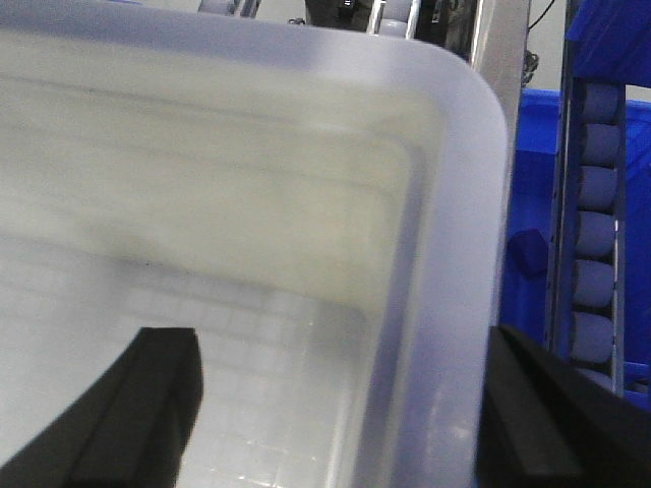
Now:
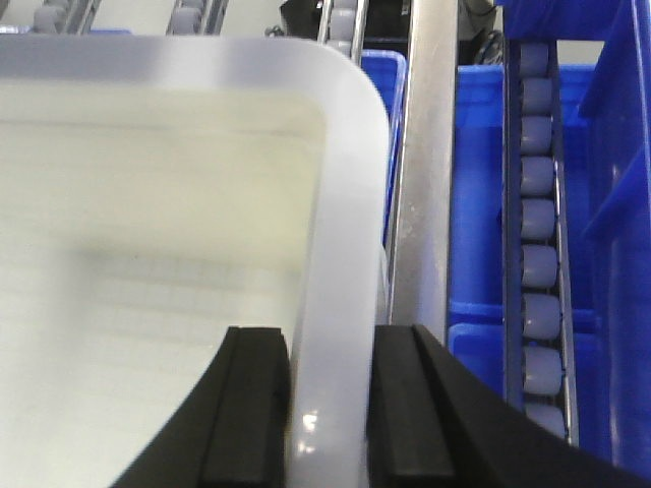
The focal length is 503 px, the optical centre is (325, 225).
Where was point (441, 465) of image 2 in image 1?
on the gripper
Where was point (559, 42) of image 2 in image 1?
[628, 86]
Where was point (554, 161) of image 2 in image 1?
[615, 221]
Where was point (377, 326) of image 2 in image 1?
on the gripper
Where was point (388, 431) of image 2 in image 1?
on the gripper
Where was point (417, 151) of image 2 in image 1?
hidden
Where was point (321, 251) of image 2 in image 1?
moved
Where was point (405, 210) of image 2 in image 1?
hidden
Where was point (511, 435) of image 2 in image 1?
on the gripper
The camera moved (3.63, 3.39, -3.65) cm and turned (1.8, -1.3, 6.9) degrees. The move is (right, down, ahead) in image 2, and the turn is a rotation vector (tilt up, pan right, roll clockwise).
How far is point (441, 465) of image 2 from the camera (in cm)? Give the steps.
In image 1: it moves with the camera, so can't triangulate
Depth ≈ 7.5 cm
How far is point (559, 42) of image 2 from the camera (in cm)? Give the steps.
In image 1: (628, 86)
Lens distortion: small
Without the rotation = (628, 86) rotated by (-1.8, 1.3, -6.9) degrees = (623, 65)
Shift in x = 623 - 559 = 64 px
Pixels from centre = 623 - 325 = 298 px
Depth = (focal length × move right - pixels from centre × move ahead) / shift = (503 × 3.63 - 298 × (-3.65)) / 64 = (1825.89 - (-1087.7)) / 64 = 2913.59 / 64 = 45.5 cm
